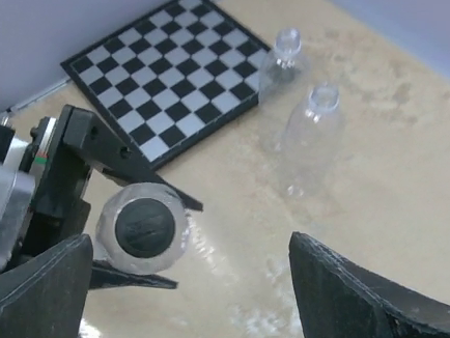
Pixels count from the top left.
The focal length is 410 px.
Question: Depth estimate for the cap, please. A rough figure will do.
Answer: approx. 218 mm

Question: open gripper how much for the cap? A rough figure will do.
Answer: approx. 34 mm

